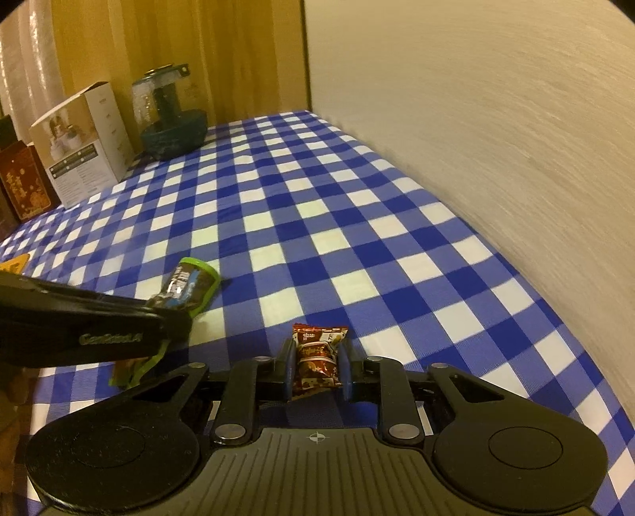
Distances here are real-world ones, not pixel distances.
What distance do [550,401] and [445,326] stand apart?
92 millimetres

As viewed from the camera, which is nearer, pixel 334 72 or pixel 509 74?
pixel 509 74

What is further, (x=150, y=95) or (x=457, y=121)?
(x=150, y=95)

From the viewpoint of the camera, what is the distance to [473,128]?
0.211 metres

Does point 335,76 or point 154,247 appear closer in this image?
point 154,247

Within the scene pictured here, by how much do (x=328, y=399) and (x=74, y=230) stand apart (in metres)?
0.426

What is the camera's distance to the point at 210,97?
1.622ft

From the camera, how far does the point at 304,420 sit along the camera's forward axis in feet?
0.481

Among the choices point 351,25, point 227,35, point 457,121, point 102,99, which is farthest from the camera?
point 227,35

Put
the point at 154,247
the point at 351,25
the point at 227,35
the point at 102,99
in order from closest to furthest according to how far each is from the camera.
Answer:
the point at 154,247 < the point at 351,25 < the point at 102,99 < the point at 227,35

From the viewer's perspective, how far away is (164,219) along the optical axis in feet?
1.018

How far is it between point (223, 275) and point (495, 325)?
211mm

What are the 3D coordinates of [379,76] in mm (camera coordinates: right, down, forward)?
(81, -254, 311)

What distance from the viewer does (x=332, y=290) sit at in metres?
0.214

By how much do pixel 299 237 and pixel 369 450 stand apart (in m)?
0.223

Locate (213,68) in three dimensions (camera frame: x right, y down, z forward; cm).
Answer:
(-20.3, -40.8, 45.6)

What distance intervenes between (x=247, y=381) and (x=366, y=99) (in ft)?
1.344

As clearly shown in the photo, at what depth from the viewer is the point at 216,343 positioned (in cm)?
18.8

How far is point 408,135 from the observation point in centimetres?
30.9

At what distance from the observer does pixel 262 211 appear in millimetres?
297

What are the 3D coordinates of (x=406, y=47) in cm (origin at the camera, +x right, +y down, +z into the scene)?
(9.8, -24.7, 24.0)

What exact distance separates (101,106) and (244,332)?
19.23 inches

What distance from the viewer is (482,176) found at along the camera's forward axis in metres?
0.224
